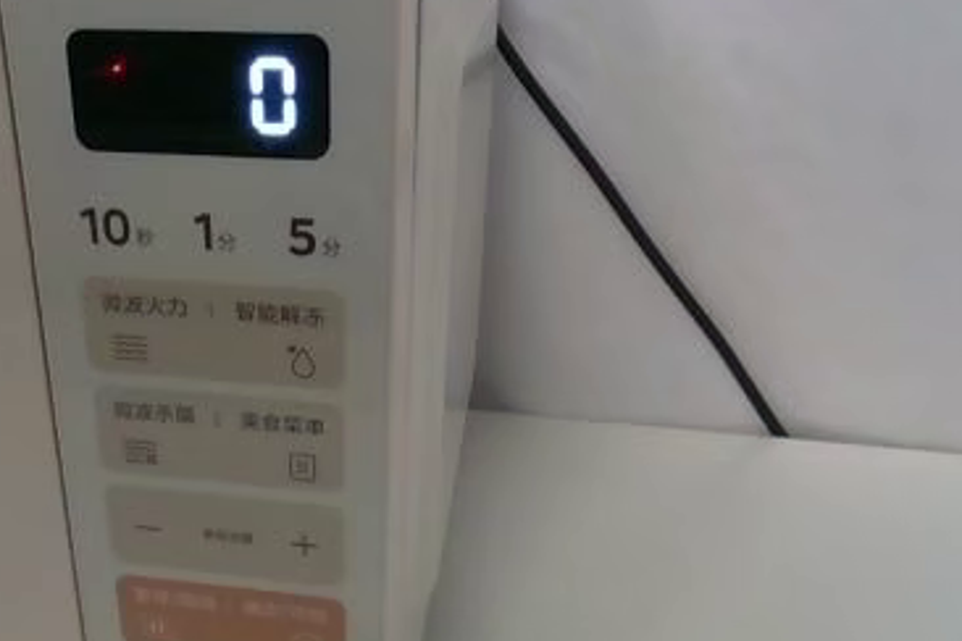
Along its longest axis, how long is the display at x=222, y=93? A rough figure will do. Don't use digits. -> Two inches
how wide would u say the display at x=222, y=93 is
A rough figure will do. Don't use digits. -> One inch
